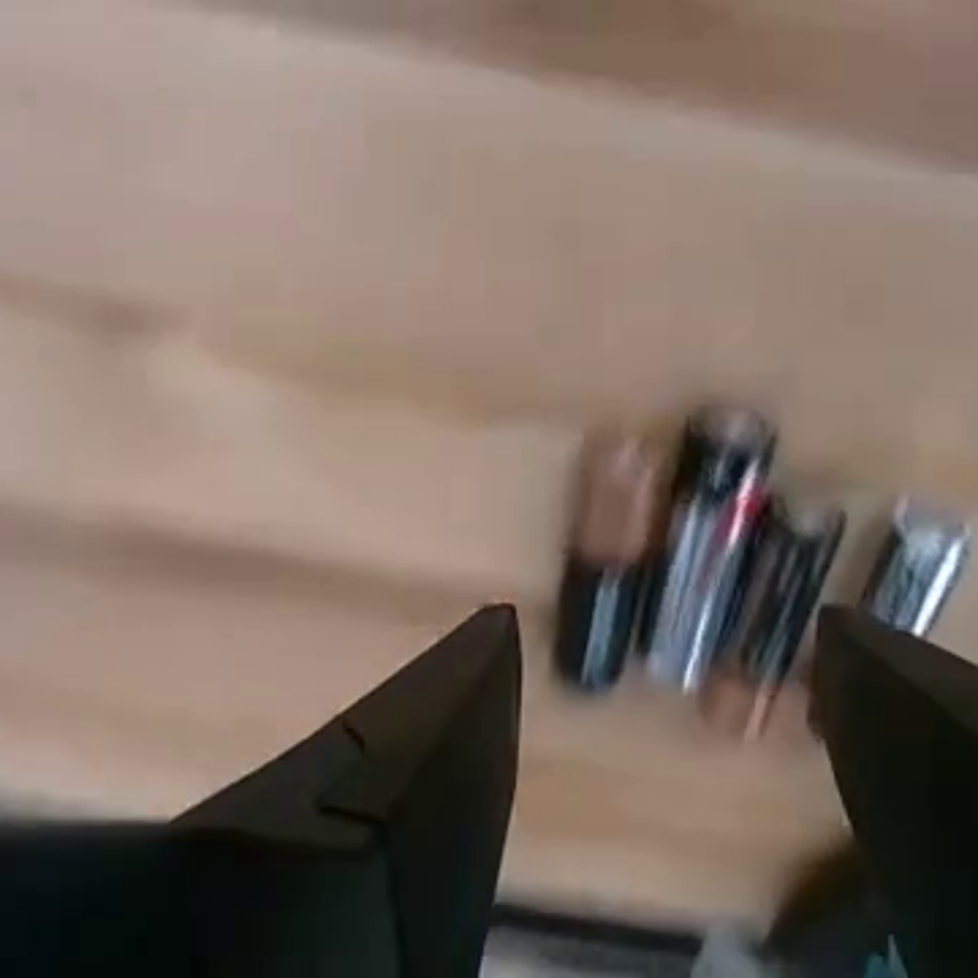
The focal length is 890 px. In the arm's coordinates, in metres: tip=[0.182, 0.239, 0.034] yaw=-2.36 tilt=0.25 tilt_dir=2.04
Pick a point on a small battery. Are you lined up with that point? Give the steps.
Small battery: pixel (922, 558)
Where the gripper would land: (684, 458)
Gap right in the picture ≈ 0.042 m
Gap up in the picture ≈ -0.018 m
Picture right, in the arm's axes = (cos(yaw), sin(yaw)) = (cos(-2.36), sin(-2.36)) = (-0.710, -0.704)
Picture up, in the arm's axes = (-sin(yaw), cos(yaw)) = (0.704, -0.710)
Move = gap right · picture right + gap up · picture up = 0.042 · (-0.710, -0.704) + (-0.018) · (0.704, -0.710) = (-0.042, -0.017) m
New position = tip + move = (0.182, 0.239) + (-0.042, -0.017) = (0.140, 0.222) m
Length of the move = √((-0.042)² + (-0.017)²) = 0.045 m
Lined up (within 0.02 m)? 0.045 ≥ 0.02, so no
